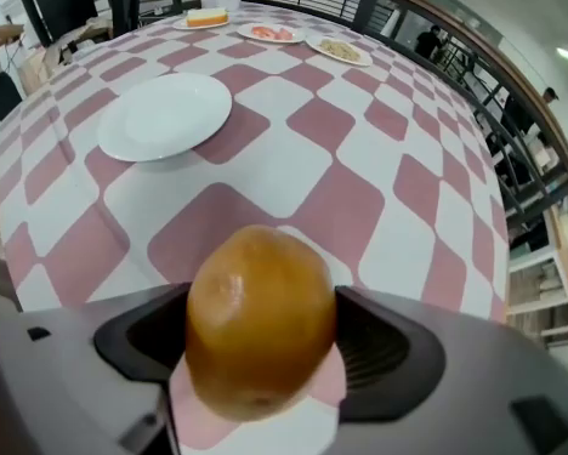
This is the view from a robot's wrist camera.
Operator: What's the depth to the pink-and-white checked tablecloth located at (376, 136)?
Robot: Looks like 19.9 centimeters.
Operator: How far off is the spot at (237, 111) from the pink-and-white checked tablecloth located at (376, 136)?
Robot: The distance is about 16.9 centimeters.
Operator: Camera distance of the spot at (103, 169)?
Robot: It's roughly 11.5 centimeters from the lens.
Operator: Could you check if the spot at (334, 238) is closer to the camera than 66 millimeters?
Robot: no
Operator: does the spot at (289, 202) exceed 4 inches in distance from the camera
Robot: yes
